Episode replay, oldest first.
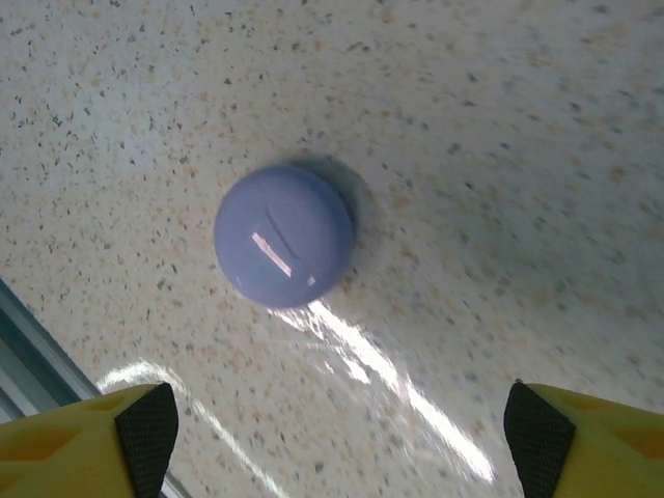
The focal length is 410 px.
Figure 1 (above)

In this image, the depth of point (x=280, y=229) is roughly 13.1 cm.
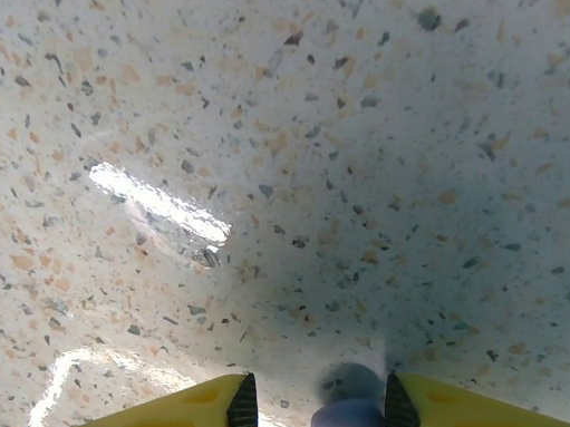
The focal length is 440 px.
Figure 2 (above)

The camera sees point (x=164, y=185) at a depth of 9.1 cm.
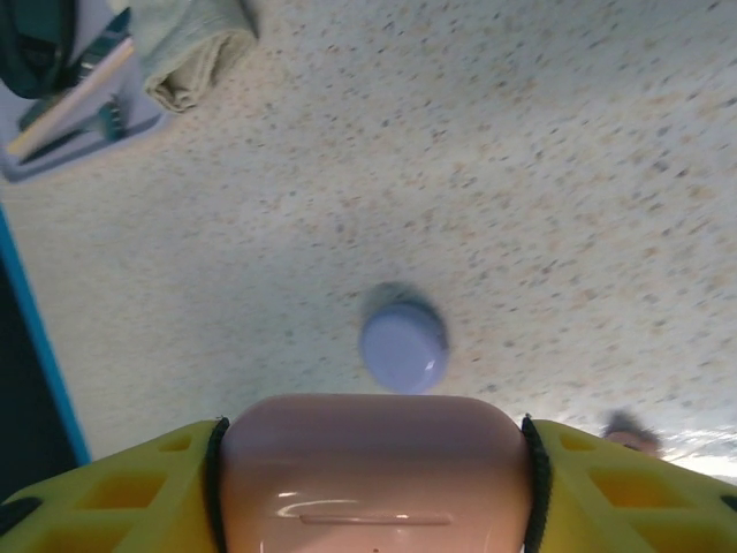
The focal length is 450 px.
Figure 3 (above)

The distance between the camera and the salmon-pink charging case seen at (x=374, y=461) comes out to 7.4 cm.
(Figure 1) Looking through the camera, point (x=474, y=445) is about 14.2 cm away.
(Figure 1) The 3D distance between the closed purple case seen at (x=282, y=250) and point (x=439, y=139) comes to 6.2 cm.
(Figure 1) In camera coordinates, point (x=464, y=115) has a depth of 12.8 cm.
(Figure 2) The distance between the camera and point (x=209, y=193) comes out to 9.0 cm.
